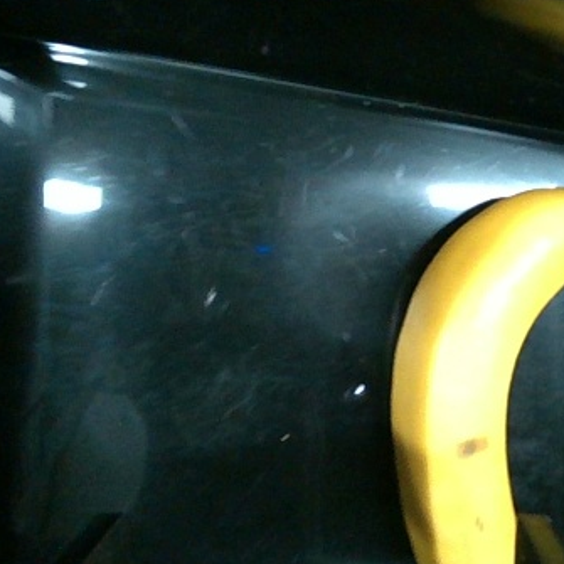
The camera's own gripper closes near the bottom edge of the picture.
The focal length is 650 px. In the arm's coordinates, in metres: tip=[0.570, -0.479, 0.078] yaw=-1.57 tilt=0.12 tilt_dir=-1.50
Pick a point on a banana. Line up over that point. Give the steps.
Banana: at (467, 384)
Spot straight below the gripper: (311, 456)
Gap right in the picture: about 0.048 m
Gap up in the picture: about 0.033 m
Picture right, in the arm's axes = (cos(yaw), sin(yaw)) = (cos(-1.57), sin(-1.57)) = (0.001, -1.000)
Picture up, in the arm's axes = (-sin(yaw), cos(yaw)) = (1.000, 0.001)
Move = gap right * picture right + gap up * picture up = 0.048 * (0.001, -1.000) + 0.033 * (1.000, 0.001) = (0.033, -0.048) m
Target = tip + move = (0.570, -0.479) + (0.033, -0.048) = (0.603, -0.527) m
Distance to move = sqrt(0.033^2 + (-0.048)^2) = 0.058 m
Lined up already (within 0.02 m)? 0.058 >= 0.02, so no
